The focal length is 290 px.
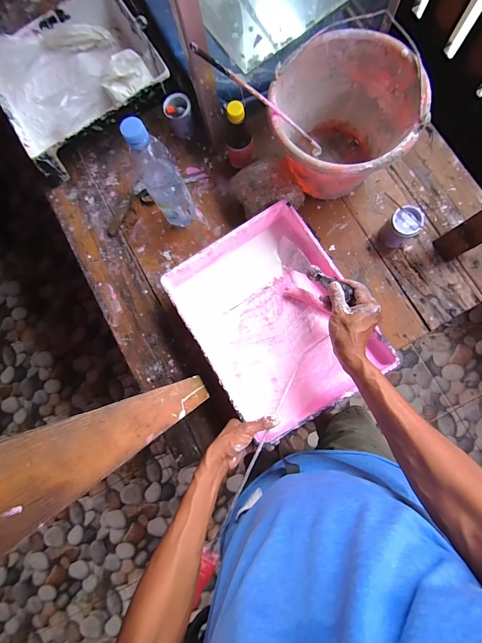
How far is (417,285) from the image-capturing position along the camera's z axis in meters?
0.58

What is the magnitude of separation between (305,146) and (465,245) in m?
0.37

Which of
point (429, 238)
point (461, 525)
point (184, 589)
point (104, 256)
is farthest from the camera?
point (104, 256)

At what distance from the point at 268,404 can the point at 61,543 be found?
1475mm

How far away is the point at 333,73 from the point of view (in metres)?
0.52

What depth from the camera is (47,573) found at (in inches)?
52.08

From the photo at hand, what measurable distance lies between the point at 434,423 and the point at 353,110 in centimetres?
123.4

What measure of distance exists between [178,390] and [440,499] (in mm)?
331

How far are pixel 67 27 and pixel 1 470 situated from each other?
96.3 centimetres

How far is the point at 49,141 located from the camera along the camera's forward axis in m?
0.65

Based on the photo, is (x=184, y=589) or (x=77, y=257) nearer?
(x=184, y=589)

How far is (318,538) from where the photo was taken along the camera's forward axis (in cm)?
27.9

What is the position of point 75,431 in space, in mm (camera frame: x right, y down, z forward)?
(-105, 70, 184)

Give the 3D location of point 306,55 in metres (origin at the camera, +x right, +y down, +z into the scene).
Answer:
(0.109, -0.443, 0.484)

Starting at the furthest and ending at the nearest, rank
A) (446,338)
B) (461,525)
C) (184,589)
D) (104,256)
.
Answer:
(446,338), (104,256), (184,589), (461,525)

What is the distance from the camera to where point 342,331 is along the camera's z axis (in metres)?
0.41

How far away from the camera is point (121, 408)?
0.808ft

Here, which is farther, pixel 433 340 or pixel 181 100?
pixel 433 340

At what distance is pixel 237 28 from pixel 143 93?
25.2cm

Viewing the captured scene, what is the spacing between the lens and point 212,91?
1.627 feet

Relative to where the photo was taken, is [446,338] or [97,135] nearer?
[97,135]

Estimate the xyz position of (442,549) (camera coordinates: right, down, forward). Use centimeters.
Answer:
(20.4, 23.1, 29.4)

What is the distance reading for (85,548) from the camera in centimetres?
131.9
